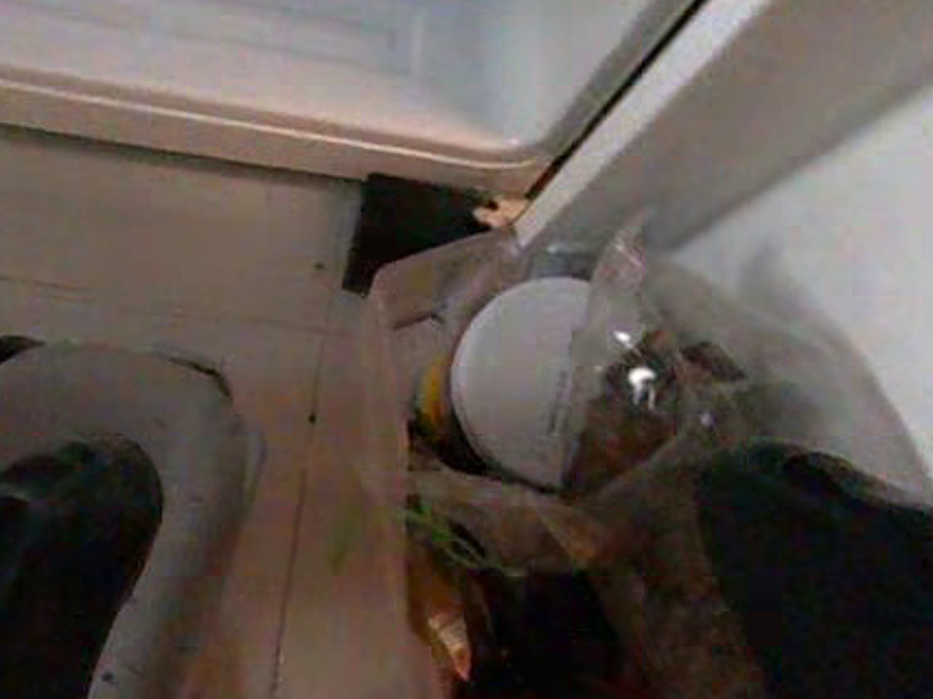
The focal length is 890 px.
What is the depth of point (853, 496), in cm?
8.1
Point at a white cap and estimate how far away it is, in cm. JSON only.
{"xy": [509, 377], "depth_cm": 28.1}
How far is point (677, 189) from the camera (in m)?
0.26
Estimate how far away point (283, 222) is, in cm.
47.5
